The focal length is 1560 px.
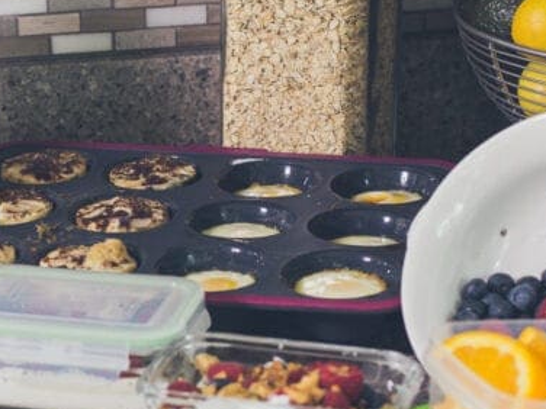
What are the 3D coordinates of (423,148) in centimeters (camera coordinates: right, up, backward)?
(15, 6, -159)

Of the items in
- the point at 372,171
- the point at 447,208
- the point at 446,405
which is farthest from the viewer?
the point at 372,171

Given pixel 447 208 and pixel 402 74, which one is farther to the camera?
pixel 402 74

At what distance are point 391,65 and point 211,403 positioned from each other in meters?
0.59

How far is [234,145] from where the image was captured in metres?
1.43

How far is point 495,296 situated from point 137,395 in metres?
0.26

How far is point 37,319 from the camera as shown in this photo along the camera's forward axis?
1.04m

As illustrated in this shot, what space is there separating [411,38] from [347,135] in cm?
19

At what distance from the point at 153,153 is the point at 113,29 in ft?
0.51

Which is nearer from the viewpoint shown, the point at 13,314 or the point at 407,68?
the point at 13,314

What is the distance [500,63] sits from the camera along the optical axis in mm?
1421

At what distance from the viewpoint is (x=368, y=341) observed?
116cm

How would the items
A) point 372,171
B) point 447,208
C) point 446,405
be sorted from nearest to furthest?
1. point 446,405
2. point 447,208
3. point 372,171

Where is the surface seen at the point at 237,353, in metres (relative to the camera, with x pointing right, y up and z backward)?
(-0.02, -0.10, -1.04)

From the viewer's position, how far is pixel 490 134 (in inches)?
62.6

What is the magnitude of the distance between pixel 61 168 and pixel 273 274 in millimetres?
295

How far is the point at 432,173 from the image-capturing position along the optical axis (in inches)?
53.6

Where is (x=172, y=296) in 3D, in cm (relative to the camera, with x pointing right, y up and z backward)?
(-7, -6, -108)

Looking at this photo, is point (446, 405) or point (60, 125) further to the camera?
point (60, 125)

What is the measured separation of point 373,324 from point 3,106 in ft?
1.66

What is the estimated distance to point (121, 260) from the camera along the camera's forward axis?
120cm

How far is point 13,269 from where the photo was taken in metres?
1.12

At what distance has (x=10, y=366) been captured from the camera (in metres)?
1.06
